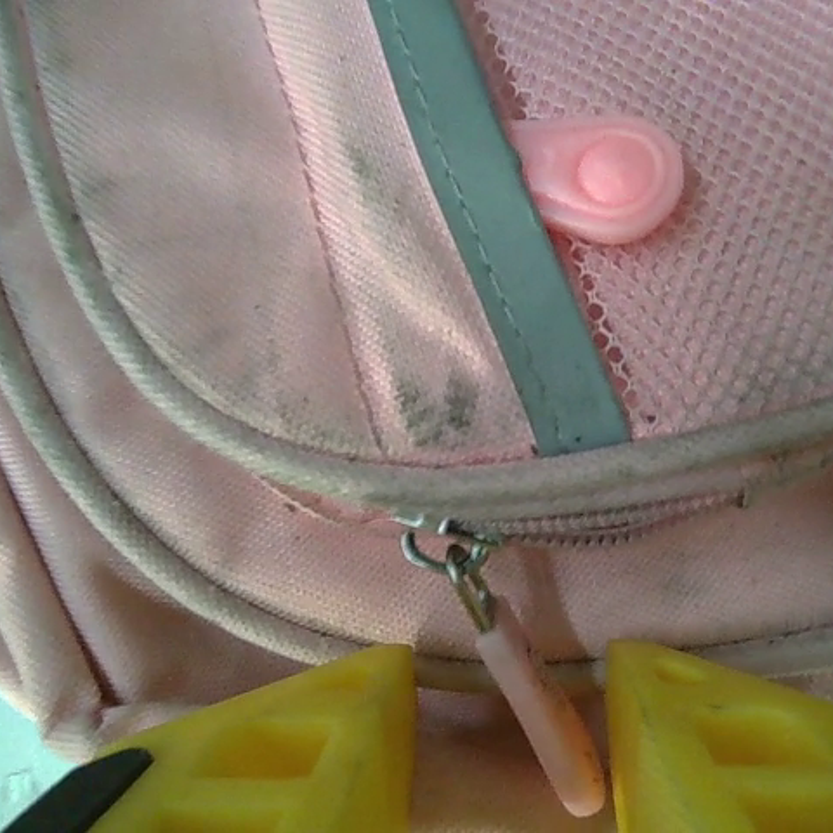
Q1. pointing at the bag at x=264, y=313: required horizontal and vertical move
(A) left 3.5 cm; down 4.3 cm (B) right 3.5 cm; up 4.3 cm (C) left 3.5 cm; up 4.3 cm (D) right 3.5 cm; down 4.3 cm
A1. C

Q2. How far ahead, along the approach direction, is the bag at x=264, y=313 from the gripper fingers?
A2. 2.6 cm

